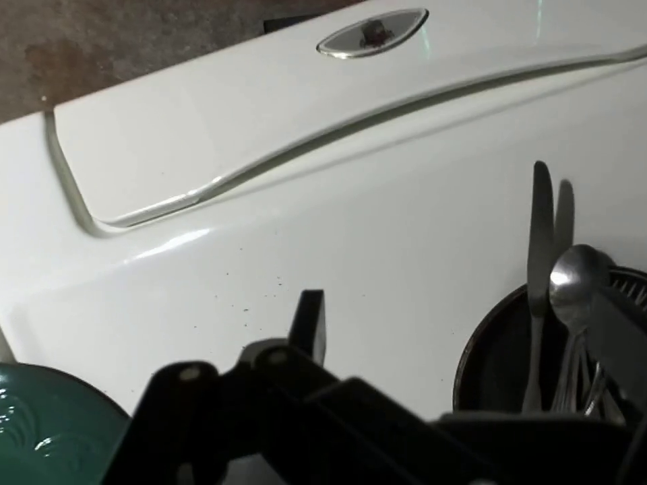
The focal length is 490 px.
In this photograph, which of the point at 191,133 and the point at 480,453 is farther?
the point at 191,133

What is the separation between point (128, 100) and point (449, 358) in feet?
1.119

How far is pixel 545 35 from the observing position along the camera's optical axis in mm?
370

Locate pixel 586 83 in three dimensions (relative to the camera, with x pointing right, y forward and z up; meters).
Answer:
(0.198, 0.357, 0.120)

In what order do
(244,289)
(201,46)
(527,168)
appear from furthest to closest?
(201,46) → (244,289) → (527,168)

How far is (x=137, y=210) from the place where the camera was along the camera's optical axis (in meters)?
0.397

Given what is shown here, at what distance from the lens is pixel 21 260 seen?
408mm

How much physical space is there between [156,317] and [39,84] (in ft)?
3.938

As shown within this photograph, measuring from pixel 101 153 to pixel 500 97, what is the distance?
322mm

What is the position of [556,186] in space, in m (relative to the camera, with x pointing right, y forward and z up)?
(0.174, 0.356, 0.042)

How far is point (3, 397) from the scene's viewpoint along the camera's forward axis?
1.306 feet

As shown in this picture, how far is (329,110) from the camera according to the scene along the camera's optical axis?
1.268 ft

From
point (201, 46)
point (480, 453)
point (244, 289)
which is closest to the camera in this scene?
point (480, 453)

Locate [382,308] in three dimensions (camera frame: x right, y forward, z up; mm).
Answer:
(46, 380, -52)

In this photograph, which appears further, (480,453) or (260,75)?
(260,75)

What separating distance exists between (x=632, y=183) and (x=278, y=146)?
26.8cm

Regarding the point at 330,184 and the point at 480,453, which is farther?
the point at 330,184

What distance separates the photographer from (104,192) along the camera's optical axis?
0.409m

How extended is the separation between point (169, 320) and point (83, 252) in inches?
3.32

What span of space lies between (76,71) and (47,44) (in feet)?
0.320

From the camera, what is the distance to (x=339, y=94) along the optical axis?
390 millimetres

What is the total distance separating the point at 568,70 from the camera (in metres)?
0.363

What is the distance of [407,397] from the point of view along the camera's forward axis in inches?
15.34
